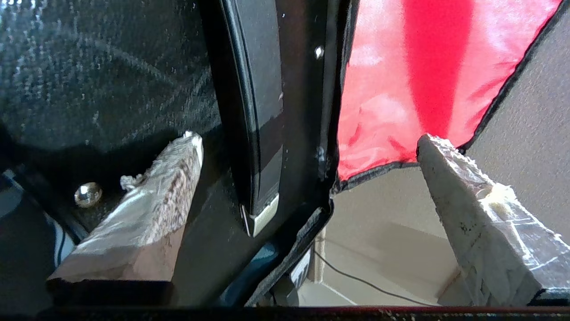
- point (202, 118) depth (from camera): 12 cm
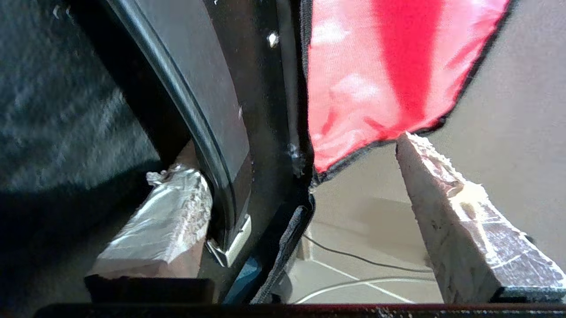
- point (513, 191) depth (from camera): 34 cm
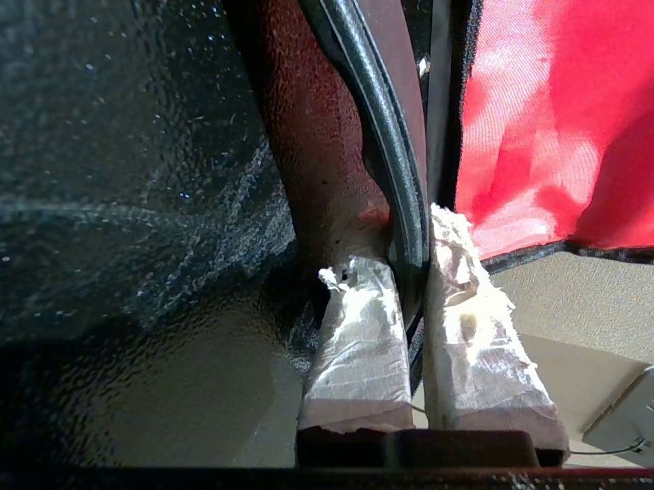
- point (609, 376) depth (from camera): 39 cm
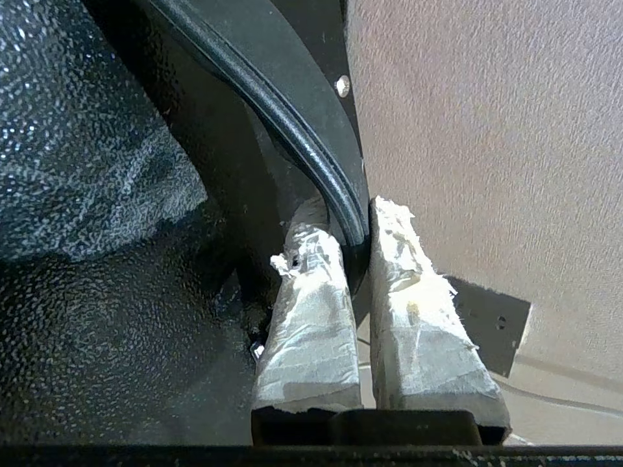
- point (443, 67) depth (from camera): 26 cm
